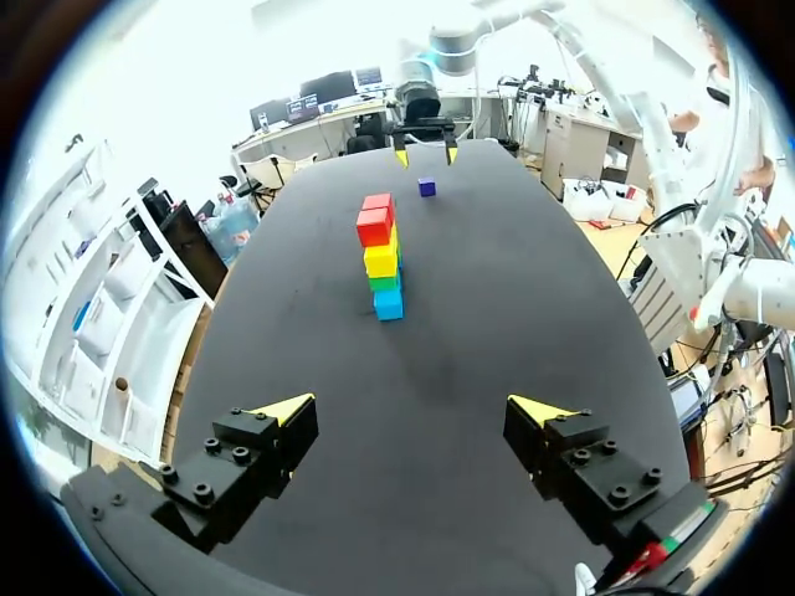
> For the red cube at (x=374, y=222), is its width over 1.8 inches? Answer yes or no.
No.
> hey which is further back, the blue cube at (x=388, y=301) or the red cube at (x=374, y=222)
blue cube
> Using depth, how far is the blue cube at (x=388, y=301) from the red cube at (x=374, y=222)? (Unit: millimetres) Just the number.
93
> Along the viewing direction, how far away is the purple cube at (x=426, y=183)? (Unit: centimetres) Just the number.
48.1
